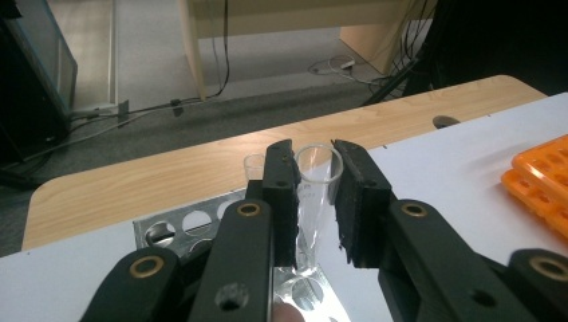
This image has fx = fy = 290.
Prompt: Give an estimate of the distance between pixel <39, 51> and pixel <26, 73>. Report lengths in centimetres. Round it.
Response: 17 centimetres

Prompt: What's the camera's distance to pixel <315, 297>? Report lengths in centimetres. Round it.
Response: 17 centimetres

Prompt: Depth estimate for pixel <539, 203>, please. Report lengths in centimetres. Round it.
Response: 30 centimetres

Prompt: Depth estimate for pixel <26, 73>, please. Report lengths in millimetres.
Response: 1054 millimetres

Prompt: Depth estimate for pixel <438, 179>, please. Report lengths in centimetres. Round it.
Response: 34 centimetres

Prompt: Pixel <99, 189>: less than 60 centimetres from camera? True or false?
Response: True

